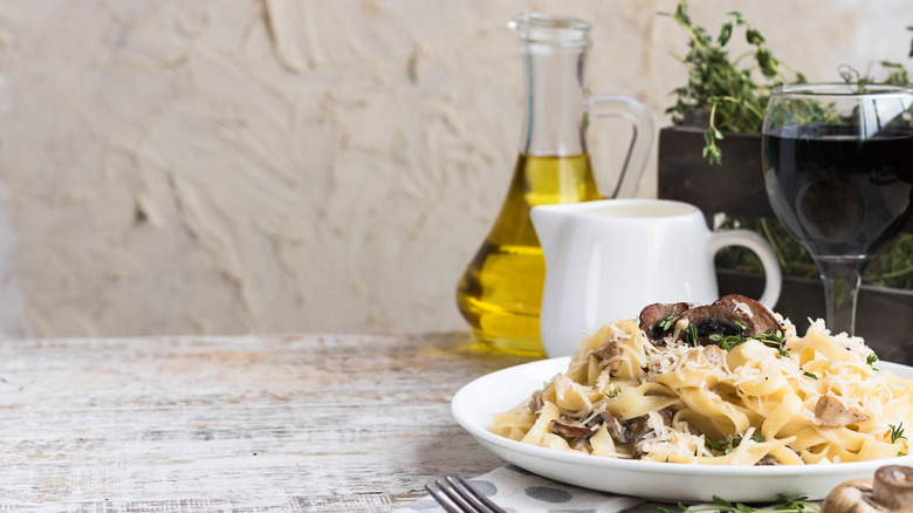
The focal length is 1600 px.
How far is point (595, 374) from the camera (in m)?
0.73
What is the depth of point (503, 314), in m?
0.94
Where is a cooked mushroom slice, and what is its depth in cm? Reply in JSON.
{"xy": [712, 323], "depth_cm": 73.3}
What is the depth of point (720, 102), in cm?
94.9
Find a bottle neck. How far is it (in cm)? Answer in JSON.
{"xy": [554, 101], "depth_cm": 94.1}
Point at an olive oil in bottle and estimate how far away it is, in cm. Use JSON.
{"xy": [543, 179], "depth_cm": 95.0}
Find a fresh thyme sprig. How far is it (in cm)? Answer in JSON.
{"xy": [728, 443], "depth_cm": 69.1}
